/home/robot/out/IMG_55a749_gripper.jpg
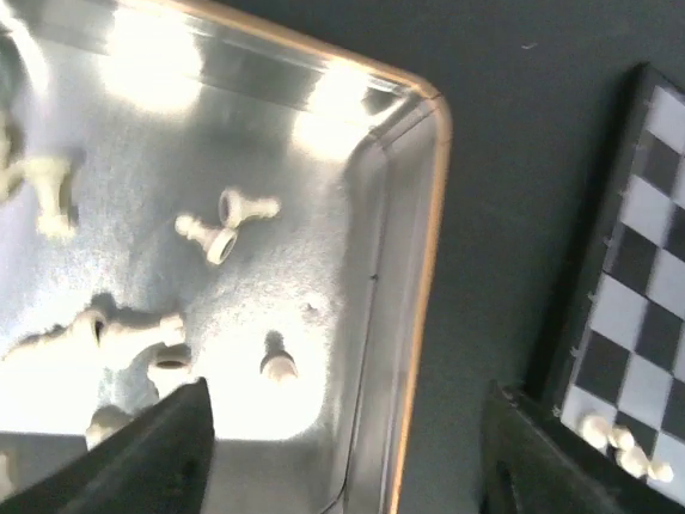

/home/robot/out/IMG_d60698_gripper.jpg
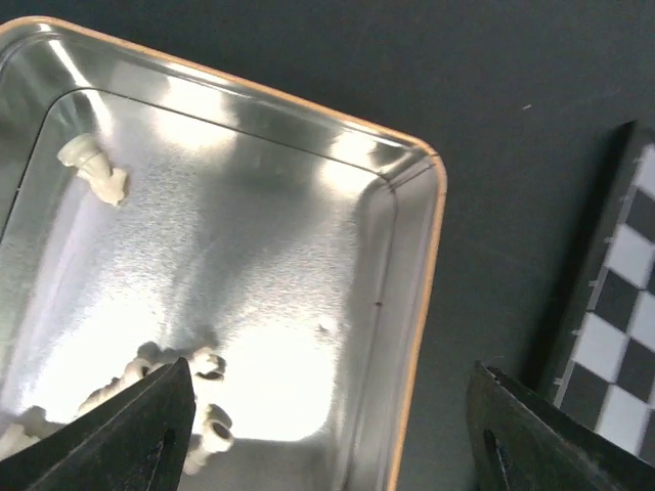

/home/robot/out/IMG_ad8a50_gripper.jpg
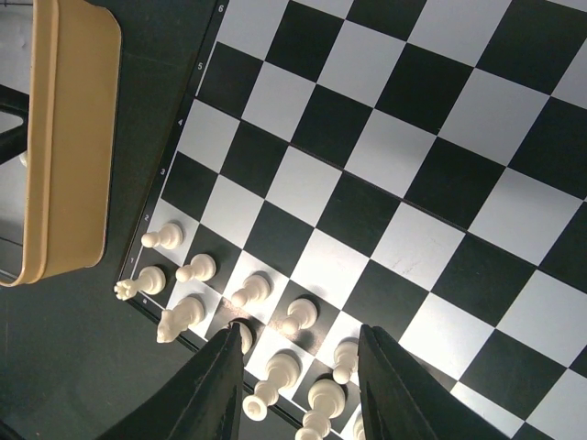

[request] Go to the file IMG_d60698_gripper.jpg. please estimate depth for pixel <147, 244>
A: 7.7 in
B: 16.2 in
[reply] A
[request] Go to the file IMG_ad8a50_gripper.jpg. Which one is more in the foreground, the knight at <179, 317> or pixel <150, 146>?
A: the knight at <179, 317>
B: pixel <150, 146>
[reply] A
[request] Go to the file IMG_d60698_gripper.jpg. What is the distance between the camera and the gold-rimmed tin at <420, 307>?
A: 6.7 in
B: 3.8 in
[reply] A
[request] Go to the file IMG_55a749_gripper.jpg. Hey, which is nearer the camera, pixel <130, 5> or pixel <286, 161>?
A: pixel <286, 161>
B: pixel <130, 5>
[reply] B
